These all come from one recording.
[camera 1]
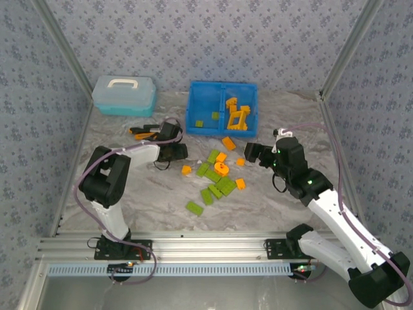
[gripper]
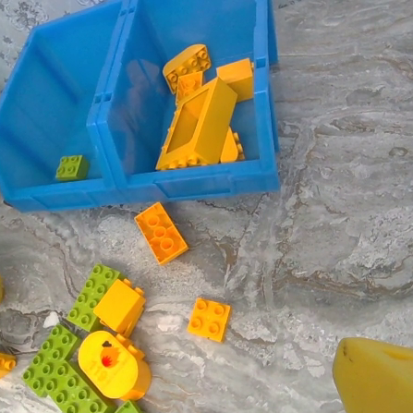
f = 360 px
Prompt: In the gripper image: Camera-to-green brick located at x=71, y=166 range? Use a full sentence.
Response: In camera coordinates, the green brick located at x=71, y=166 has a depth of 44.9 centimeters.

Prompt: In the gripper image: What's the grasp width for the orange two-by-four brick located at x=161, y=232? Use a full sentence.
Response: The estimated width of the orange two-by-four brick located at x=161, y=232 is 3.2 centimeters.

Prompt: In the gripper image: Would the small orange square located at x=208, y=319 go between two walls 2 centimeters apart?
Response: no

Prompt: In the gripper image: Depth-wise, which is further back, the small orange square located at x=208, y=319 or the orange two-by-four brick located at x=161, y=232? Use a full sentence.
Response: Of the small orange square located at x=208, y=319 and the orange two-by-four brick located at x=161, y=232, the one sitting further away is the orange two-by-four brick.

